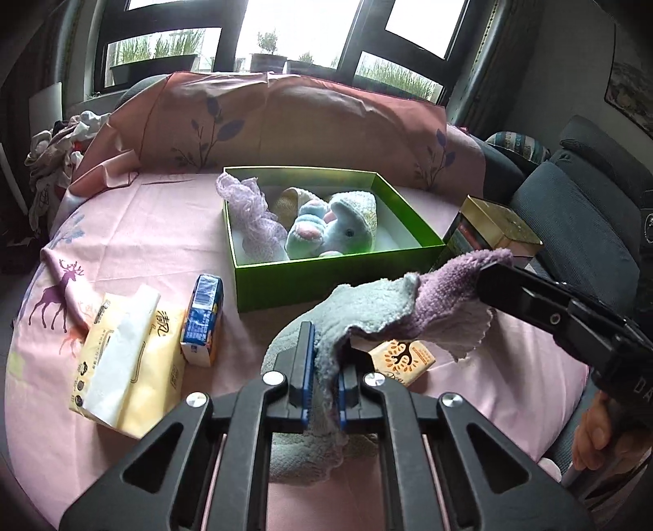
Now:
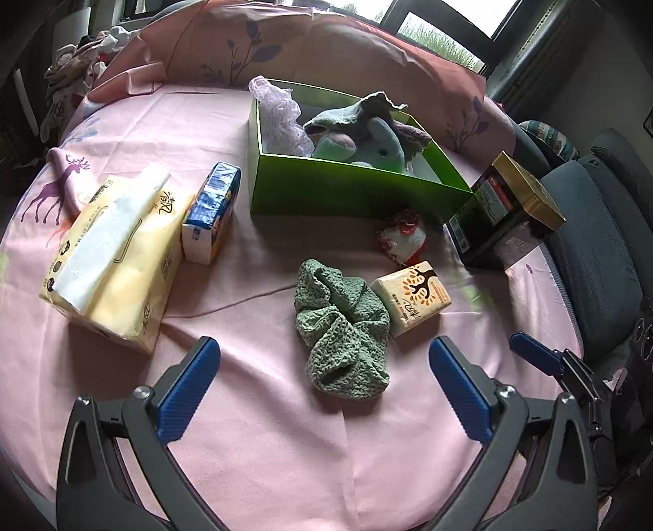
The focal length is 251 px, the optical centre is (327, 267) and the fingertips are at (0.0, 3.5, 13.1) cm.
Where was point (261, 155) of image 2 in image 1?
[236, 267]
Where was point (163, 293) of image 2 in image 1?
[176, 400]
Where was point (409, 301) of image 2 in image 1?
[393, 372]
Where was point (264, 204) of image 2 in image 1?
[248, 304]
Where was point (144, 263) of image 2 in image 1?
[156, 383]
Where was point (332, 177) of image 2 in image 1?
[305, 272]
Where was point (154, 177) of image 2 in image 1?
[147, 300]
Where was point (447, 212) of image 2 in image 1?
[423, 268]
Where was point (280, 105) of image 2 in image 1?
[247, 205]
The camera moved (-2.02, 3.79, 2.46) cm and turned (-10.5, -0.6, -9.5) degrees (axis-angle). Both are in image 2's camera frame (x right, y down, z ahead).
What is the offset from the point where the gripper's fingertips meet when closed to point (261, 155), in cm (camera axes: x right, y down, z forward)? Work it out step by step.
Match in image 1: (236, 267)
Lens distortion: too large to triangulate
Estimated depth ≈ 17.5 cm
Right of the camera ≈ -5.1 cm
Down from the camera ≈ -8.7 cm
Offset = (right, down, depth) − fingertips = (-5.1, -8.7, 17.5) − (0.0, 3.5, 13.1) = (-5.1, -12.2, 4.4) cm
Between the fingers? no
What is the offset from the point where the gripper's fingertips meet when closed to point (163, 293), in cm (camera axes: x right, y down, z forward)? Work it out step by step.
Match in image 1: (176, 400)
Lens distortion: too large to triangulate
Estimated depth ≈ 14.7 cm
Right of the camera ≈ -11.4 cm
Down from the camera ≈ 1.8 cm
Offset = (right, down, depth) − fingertips = (-11.4, 1.8, 14.7) − (0.0, 3.5, 13.1) = (-11.4, -1.7, 1.6) cm
Between the fingers? no
